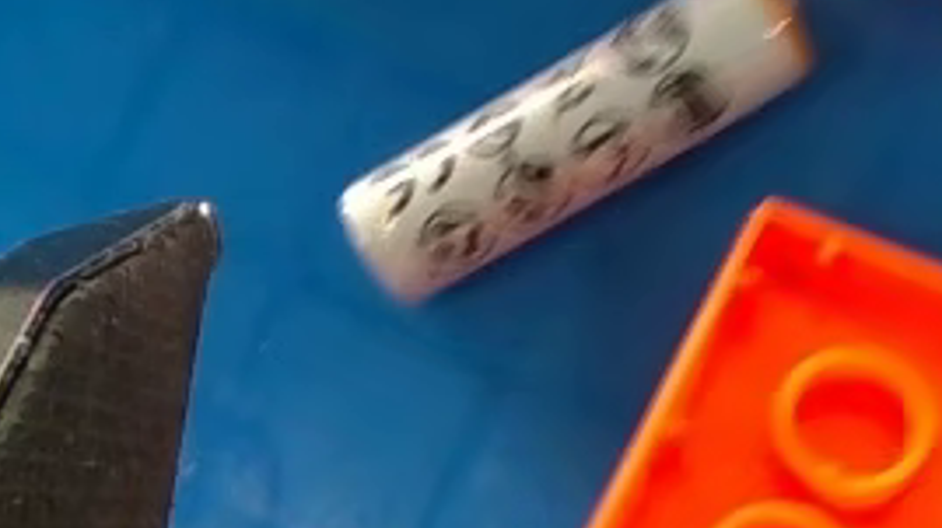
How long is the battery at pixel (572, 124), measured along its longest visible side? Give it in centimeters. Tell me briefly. The physical length of the battery at pixel (572, 124) comes to roughly 4.9 cm.
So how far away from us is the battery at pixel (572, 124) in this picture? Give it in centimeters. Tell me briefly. The battery at pixel (572, 124) lies at roughly 13.6 cm from the camera.
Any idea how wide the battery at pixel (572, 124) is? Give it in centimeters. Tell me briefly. Edge to edge, the battery at pixel (572, 124) spans 1.4 cm.
